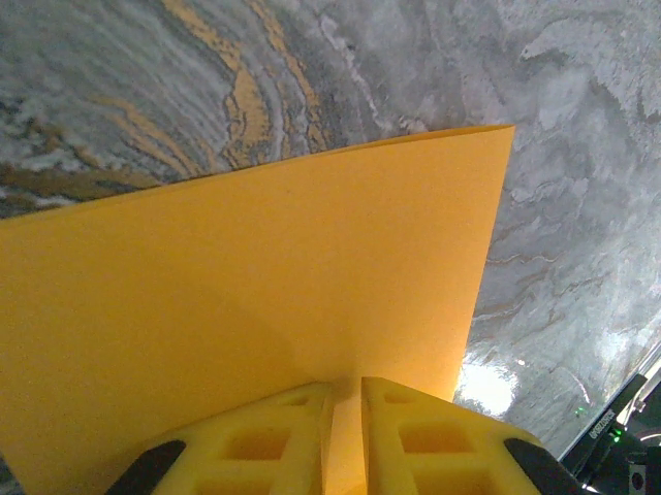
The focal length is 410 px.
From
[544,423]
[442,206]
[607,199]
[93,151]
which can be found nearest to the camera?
[93,151]

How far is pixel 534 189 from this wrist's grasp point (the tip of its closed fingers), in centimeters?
8.1

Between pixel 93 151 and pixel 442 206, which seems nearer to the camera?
pixel 93 151

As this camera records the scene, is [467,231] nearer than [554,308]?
Yes

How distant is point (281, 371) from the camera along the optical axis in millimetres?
78

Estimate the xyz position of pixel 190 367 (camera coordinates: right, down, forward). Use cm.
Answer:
(-2.3, 1.9, 6.5)

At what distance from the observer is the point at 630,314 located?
278mm

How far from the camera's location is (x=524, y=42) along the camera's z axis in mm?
88

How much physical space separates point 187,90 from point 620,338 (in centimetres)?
33.5

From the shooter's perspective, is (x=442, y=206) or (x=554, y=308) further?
(x=554, y=308)

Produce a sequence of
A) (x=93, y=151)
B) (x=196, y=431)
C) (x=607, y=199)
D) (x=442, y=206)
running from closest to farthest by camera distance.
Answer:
1. (x=93, y=151)
2. (x=196, y=431)
3. (x=442, y=206)
4. (x=607, y=199)

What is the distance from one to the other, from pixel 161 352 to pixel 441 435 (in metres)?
0.049

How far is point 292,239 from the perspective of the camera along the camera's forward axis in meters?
0.067

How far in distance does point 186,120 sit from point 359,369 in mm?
66

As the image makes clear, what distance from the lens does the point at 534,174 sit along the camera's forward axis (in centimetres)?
11.4

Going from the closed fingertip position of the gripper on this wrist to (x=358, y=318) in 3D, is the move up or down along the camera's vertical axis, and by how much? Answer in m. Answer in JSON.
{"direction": "up", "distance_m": 0.020}

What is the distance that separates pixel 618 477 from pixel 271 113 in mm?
445

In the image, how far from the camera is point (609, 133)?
0.449ft

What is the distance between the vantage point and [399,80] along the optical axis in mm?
70

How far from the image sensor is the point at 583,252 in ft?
0.545

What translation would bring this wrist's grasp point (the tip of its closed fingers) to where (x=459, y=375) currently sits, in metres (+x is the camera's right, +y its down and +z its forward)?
(0.040, 0.008, 0.042)

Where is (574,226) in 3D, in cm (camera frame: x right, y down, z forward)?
(8.9, -0.8, 14.9)

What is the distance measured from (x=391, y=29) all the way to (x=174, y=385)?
67 millimetres

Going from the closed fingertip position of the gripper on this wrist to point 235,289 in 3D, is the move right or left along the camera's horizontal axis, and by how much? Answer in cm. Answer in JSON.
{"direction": "left", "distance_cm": 1.7}

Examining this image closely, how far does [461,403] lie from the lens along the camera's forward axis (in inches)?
5.75

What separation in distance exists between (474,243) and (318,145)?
0.181ft

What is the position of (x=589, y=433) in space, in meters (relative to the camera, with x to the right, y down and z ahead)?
(0.228, 0.167, 0.361)
